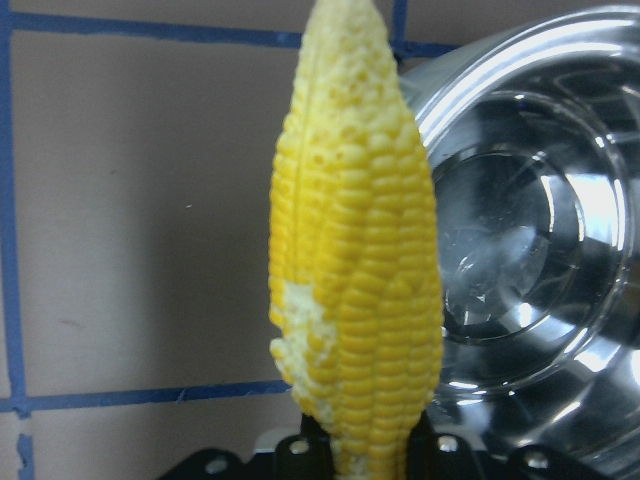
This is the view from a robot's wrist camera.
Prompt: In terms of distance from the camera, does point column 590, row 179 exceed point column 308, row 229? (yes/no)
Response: yes

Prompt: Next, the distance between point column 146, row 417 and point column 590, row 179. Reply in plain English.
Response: Somewhere around 13.6 inches.

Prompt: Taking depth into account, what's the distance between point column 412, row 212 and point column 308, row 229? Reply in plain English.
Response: Best guess: 1.0 inches.

